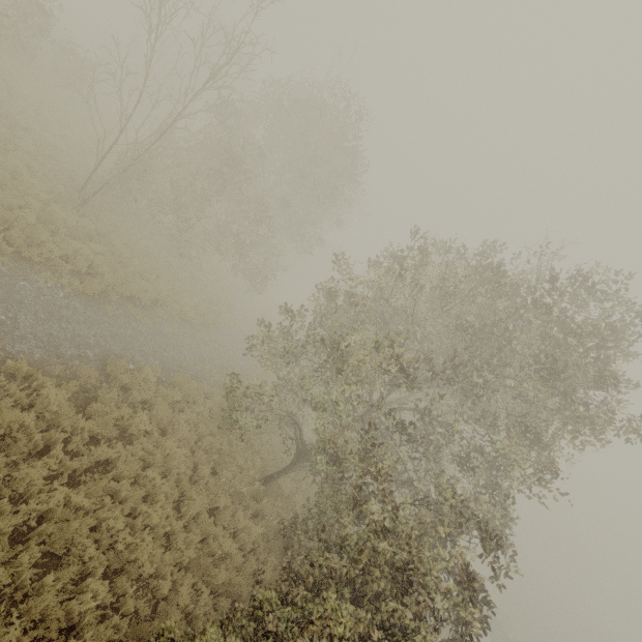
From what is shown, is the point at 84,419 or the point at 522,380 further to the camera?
the point at 522,380

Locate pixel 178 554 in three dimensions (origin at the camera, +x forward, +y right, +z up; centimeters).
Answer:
(743, -320, -523)

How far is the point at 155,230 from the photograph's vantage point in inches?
763

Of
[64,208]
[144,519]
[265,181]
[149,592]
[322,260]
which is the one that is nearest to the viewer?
[149,592]

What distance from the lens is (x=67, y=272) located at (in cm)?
1069

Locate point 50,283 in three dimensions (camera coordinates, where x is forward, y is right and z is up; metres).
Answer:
(9.78, -8.03, 1.13)

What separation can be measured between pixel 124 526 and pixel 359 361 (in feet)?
20.7

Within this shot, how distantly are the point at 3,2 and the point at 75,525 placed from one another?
30.7 metres

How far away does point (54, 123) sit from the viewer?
632 inches

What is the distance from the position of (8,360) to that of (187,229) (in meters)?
13.4

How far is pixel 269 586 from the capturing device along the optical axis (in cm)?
770

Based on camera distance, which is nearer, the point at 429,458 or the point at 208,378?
the point at 429,458

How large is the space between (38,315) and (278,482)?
1057 cm

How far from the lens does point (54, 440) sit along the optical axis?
6.87 metres

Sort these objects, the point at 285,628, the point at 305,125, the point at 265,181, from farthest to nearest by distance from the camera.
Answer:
the point at 265,181 → the point at 305,125 → the point at 285,628

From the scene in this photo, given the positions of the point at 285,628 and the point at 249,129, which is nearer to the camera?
the point at 285,628

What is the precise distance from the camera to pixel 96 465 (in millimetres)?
7555

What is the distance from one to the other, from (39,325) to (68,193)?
745 cm

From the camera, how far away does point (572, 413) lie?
292 inches

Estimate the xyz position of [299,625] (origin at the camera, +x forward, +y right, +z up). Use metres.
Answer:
(5.22, -0.34, -4.78)

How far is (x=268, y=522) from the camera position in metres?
11.1

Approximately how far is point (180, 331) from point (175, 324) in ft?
1.33

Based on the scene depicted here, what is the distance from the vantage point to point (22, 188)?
34.4 feet
